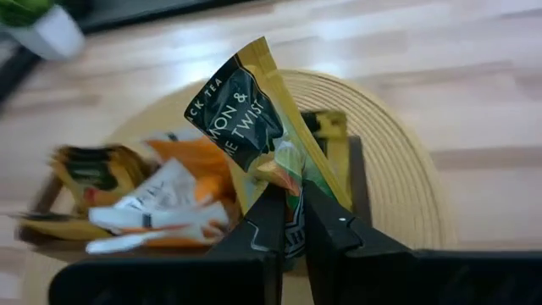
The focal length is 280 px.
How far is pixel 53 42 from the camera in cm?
45.6

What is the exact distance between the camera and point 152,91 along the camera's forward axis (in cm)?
37.0

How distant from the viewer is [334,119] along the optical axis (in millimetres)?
168

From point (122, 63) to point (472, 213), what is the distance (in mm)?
486

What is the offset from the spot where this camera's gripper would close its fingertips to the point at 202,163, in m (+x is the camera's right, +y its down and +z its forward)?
(-0.052, -0.011, 0.062)

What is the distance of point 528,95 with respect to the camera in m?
0.237

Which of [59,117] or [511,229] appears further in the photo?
[59,117]

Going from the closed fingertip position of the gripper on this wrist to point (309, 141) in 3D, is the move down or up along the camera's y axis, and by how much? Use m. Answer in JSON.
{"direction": "up", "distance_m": 0.023}

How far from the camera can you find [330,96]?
0.945ft

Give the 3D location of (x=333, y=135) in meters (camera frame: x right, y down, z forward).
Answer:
(0.038, -0.010, 0.165)

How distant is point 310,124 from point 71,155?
178mm

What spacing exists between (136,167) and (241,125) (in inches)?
5.28

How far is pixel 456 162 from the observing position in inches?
8.56

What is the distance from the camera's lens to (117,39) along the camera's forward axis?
0.488m

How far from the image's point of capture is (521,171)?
202mm

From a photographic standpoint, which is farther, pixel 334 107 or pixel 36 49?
pixel 36 49

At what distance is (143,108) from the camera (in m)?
0.354

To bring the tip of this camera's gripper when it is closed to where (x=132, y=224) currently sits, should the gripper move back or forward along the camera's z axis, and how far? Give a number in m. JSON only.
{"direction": "forward", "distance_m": 0.062}

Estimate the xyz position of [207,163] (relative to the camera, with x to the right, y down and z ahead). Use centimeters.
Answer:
(-3.8, 0.7, 17.0)

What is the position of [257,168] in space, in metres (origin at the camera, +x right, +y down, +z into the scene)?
(-0.005, 0.006, 0.102)

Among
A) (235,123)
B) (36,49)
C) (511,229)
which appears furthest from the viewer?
(36,49)

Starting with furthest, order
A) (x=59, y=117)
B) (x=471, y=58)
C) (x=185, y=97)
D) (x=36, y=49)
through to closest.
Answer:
(x=36, y=49)
(x=59, y=117)
(x=185, y=97)
(x=471, y=58)

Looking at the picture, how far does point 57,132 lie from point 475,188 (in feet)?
1.556

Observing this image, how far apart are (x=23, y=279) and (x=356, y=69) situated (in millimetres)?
383

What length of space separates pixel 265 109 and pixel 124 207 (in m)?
0.131

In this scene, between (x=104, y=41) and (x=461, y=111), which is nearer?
(x=461, y=111)

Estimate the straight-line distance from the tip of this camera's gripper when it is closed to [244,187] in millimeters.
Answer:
21
